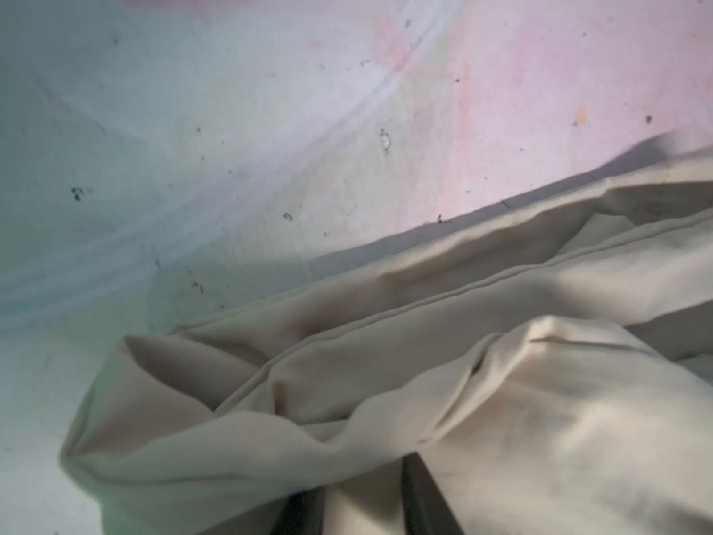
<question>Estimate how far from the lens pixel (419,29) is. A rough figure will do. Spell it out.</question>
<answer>Twelve centimetres.</answer>
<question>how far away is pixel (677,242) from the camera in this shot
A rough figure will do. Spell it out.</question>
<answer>Twelve centimetres.</answer>
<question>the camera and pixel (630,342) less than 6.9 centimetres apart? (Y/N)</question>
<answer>N.</answer>
